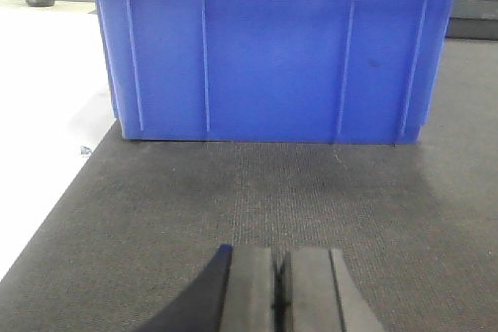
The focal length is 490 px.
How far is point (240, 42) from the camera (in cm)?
45.2
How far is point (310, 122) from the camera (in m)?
0.496
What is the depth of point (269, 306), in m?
0.092
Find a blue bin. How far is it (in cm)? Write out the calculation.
Pixel: (270, 54)
Edges: (104, 52), (441, 52)
Apparent span = 441 − 104 = 337 px
Actual span ≈ 31.7 cm
Distance = focal length × actual span ÷ apparent span = 490 × 31.7 ÷ 337 = 46.1 cm
